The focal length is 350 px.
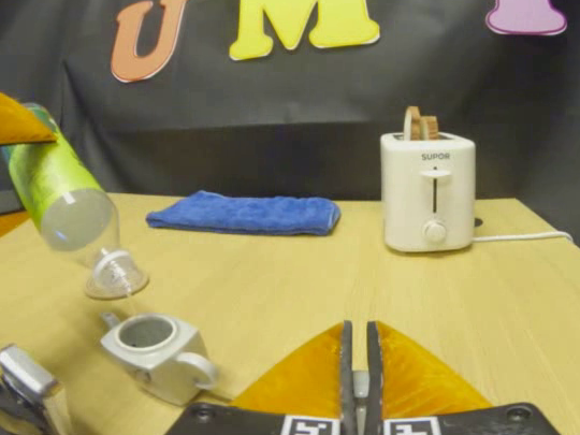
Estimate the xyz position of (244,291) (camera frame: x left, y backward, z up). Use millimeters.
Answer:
(56, -390, -98)

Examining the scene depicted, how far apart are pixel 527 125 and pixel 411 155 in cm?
31.3

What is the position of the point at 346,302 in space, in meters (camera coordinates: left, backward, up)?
(-0.056, -0.348, -0.103)

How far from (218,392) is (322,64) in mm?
646

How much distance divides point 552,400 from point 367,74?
2.093ft

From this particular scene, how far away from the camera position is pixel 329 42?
0.600 metres

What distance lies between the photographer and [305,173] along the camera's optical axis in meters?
0.718

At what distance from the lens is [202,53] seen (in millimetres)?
727

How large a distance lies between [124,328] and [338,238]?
0.376m

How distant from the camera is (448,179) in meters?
0.385

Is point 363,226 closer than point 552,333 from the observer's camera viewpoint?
No

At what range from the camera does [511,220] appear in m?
0.491

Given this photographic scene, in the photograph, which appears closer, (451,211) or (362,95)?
(451,211)

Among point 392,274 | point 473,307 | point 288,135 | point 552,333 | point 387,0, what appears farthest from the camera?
point 288,135

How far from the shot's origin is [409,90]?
561 mm

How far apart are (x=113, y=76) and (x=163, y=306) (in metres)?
0.861

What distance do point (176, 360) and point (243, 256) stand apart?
0.301 m

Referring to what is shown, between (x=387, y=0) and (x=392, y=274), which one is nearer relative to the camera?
(x=392, y=274)

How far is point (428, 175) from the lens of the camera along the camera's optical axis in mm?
387

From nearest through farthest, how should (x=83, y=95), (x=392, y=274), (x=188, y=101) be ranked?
1. (x=392, y=274)
2. (x=188, y=101)
3. (x=83, y=95)

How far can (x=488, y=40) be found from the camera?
0.449 m

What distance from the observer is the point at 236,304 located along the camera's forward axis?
36.3cm

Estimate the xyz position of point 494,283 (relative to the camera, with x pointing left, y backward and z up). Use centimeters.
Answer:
(-22.2, -32.6, -9.1)
